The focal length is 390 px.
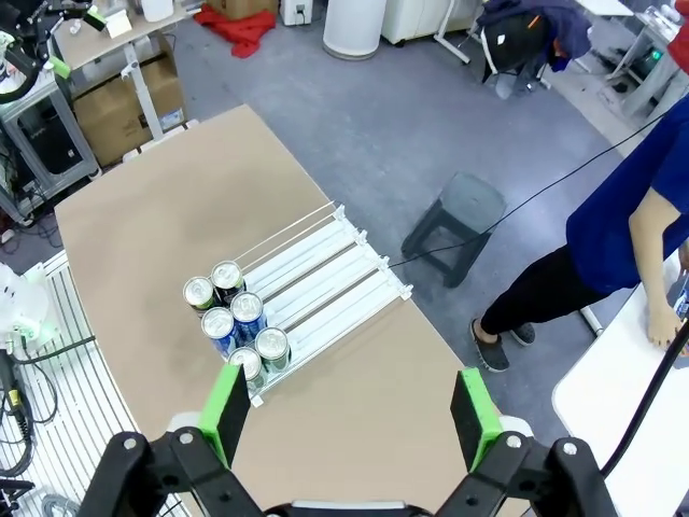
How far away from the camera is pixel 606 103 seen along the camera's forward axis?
2.766m

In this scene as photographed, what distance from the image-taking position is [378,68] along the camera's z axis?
7.937 ft

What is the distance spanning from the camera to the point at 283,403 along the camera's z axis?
26.61 inches

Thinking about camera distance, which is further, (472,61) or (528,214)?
(472,61)

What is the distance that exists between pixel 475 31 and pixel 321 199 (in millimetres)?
2817

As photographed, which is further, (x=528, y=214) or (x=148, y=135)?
(x=528, y=214)

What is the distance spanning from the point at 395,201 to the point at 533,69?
1583 mm

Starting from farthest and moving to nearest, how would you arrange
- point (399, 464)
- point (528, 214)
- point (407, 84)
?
1. point (407, 84)
2. point (528, 214)
3. point (399, 464)

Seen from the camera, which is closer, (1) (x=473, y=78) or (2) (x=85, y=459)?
(2) (x=85, y=459)

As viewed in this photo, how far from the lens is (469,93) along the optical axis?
2.455 meters

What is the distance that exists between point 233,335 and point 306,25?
110.17 inches

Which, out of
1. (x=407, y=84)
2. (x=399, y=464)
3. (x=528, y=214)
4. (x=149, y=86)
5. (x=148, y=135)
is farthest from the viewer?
(x=407, y=84)

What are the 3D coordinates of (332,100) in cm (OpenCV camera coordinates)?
(-7.1, -103.1, 222.9)

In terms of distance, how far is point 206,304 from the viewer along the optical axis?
24.27 inches

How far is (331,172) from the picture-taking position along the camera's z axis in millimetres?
2014

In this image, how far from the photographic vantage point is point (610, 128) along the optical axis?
2.609 m

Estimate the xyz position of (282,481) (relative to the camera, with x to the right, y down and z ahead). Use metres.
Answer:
(-0.109, 0.380, 0.615)

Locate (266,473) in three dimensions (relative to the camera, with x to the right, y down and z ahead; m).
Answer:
(-0.138, 0.366, 0.619)

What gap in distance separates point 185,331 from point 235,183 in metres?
0.361

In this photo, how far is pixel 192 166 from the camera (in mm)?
877

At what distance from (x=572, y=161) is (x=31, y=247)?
3.442 metres

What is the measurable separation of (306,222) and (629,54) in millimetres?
4186

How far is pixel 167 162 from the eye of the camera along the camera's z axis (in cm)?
87.6
